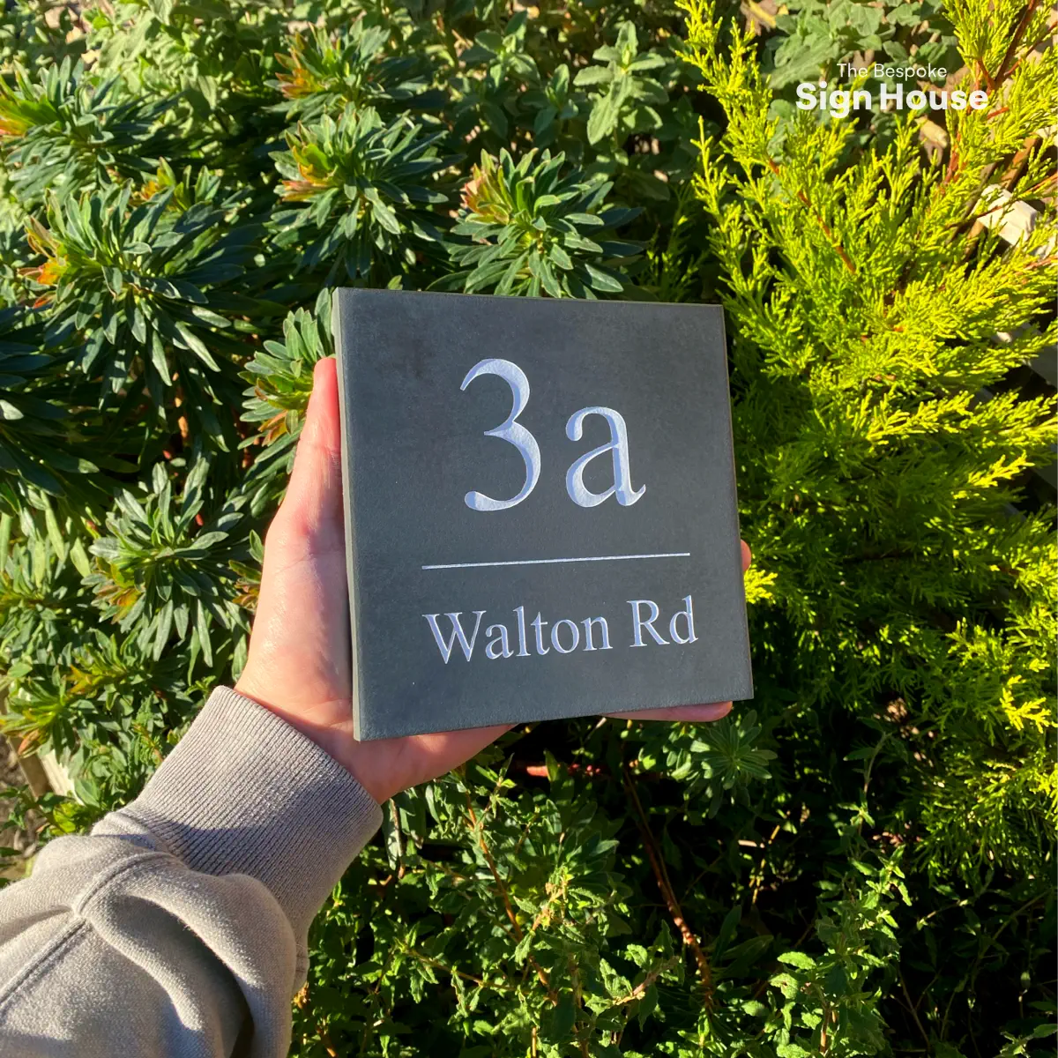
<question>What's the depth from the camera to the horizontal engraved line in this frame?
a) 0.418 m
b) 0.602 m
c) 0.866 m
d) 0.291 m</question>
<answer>a</answer>
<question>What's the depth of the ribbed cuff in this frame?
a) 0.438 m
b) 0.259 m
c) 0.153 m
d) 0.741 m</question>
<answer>a</answer>
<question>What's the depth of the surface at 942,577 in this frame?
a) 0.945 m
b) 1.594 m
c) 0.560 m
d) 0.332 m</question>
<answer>c</answer>
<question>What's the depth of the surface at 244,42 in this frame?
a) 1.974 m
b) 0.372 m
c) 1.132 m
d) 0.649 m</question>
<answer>d</answer>
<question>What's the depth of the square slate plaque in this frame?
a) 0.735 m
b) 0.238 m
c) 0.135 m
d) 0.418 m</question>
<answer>d</answer>
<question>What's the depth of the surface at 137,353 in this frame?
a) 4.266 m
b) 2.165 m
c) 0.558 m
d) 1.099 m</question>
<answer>c</answer>
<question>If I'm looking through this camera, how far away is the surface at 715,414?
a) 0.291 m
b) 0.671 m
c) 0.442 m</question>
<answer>c</answer>
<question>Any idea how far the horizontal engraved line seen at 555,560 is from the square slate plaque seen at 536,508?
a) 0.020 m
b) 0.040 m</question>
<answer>a</answer>
